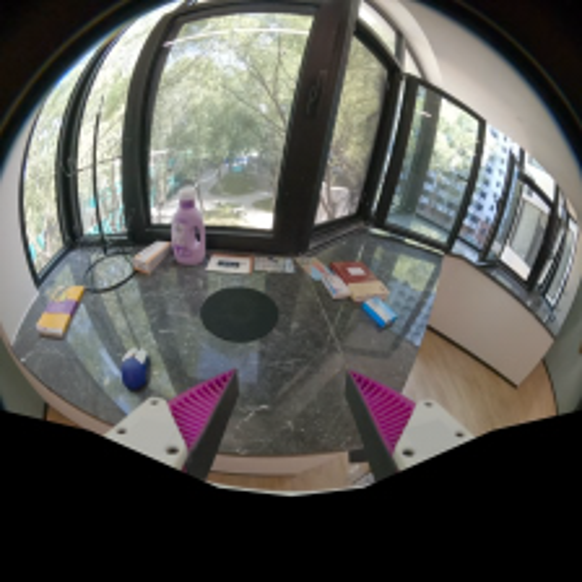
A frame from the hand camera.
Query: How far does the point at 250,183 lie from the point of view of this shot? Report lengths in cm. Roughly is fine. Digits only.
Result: 76
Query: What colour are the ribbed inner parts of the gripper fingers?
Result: They are magenta.
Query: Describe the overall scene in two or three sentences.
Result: A dark stone countertop sits beneath large dark-framed windows, with trees and buildings visible outside. Several small items, including boxes and a plastic bottle, are spread around a round mat. Two gripper fingers reach in from the bottom of the view.
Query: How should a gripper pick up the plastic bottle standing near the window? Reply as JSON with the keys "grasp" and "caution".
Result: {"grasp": "close the fingers around the sides of the body and keep it upright", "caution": "it may hold liquid, so lift slowly and avoid tipping it"}
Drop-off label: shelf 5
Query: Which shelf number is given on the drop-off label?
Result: Shelf 5
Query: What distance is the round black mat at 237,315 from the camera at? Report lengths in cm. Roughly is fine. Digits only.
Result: 61
